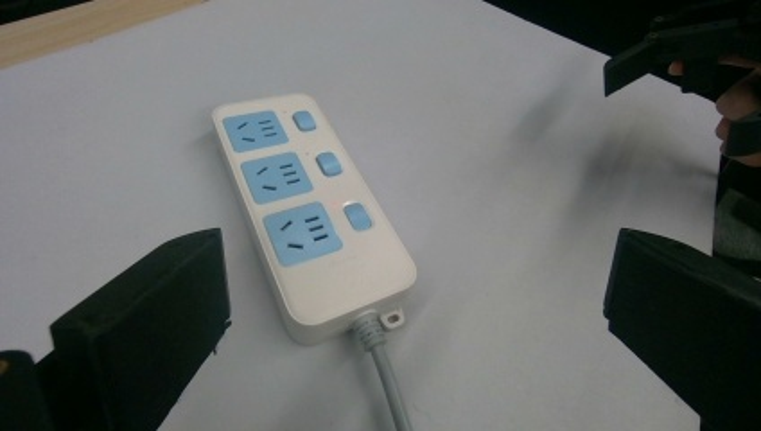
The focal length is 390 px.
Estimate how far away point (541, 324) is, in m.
0.233
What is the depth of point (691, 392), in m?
0.061
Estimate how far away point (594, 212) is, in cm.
29.9
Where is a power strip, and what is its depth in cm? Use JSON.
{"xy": [340, 264], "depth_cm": 20.0}
